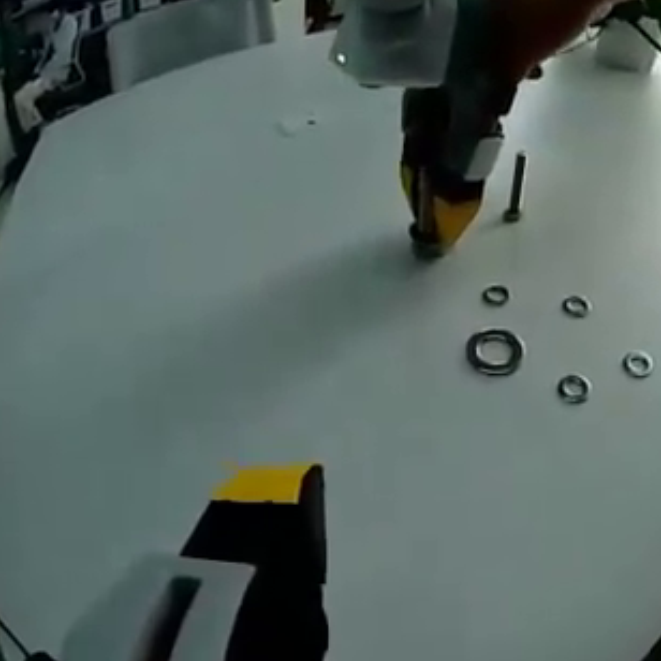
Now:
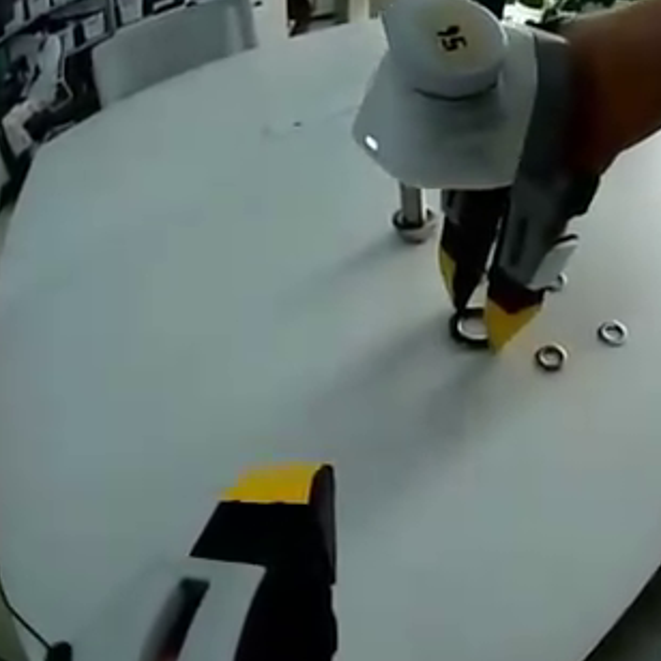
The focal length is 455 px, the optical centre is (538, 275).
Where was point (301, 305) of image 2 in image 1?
[305, 314]
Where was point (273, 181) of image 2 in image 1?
[282, 179]
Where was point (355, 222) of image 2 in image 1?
[366, 228]
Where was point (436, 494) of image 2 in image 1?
[446, 530]
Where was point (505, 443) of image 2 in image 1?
[522, 477]
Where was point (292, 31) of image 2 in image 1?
[309, 28]
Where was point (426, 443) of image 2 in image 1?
[436, 473]
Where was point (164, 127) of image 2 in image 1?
[173, 115]
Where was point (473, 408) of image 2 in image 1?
[488, 438]
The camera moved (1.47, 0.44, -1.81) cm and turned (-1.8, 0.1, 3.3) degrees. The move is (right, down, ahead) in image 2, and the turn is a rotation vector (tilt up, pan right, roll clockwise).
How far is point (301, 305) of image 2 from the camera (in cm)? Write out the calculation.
In image 1: (305, 314)
Lens distortion: too large to triangulate
Depth ≈ 28.6 cm
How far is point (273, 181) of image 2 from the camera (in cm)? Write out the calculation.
In image 1: (282, 179)
Lens distortion: too large to triangulate
Depth ≈ 40.2 cm
